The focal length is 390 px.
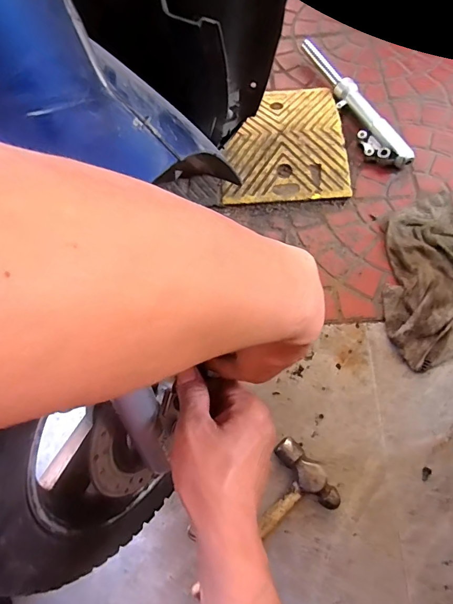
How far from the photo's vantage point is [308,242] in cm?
70.0

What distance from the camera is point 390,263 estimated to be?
2.212 ft

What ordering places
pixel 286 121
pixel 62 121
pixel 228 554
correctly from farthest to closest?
pixel 286 121, pixel 228 554, pixel 62 121

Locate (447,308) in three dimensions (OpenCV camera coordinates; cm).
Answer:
(35.3, 1.0, 62.5)

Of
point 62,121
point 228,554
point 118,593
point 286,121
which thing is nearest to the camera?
point 62,121

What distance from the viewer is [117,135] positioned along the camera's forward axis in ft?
0.628

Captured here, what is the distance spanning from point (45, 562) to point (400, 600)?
469 millimetres

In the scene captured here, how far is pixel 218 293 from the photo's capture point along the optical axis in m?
0.147

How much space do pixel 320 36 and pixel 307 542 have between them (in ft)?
3.544

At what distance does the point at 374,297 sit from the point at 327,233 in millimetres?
146

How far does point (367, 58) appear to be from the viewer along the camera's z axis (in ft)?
2.957

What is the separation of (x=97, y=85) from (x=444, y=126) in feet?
2.821

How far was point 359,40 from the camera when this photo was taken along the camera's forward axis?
3.044 ft

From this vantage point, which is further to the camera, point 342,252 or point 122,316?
point 342,252

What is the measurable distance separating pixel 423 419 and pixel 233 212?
47.7 cm

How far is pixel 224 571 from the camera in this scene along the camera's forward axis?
249mm

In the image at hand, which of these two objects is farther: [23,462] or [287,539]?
[287,539]

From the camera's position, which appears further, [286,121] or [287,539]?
[286,121]

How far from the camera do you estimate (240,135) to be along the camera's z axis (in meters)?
0.776

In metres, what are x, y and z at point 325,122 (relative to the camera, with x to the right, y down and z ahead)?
(0.197, -0.359, 0.782)

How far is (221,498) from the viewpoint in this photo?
270 millimetres

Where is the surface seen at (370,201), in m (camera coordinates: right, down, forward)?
(0.273, -0.190, 0.740)

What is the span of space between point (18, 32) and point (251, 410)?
268 millimetres
